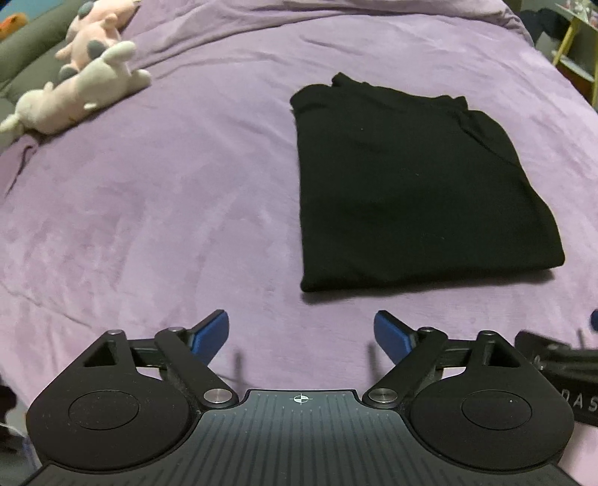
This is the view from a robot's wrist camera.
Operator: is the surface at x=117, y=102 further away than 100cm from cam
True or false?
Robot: false
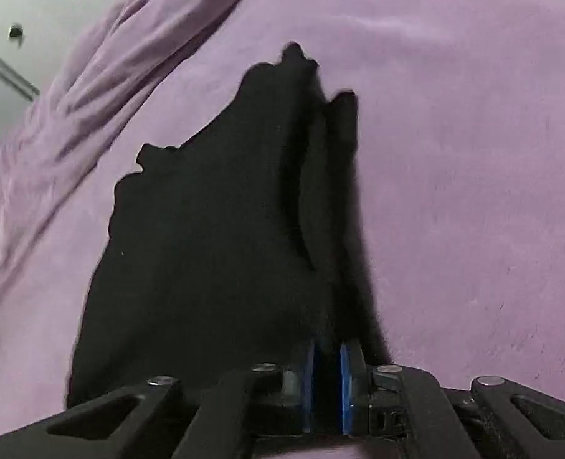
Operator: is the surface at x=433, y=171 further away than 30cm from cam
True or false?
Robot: false
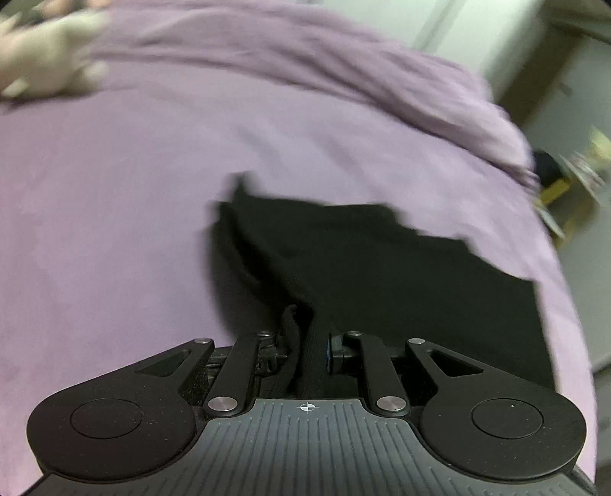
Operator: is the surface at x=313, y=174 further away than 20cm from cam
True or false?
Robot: true
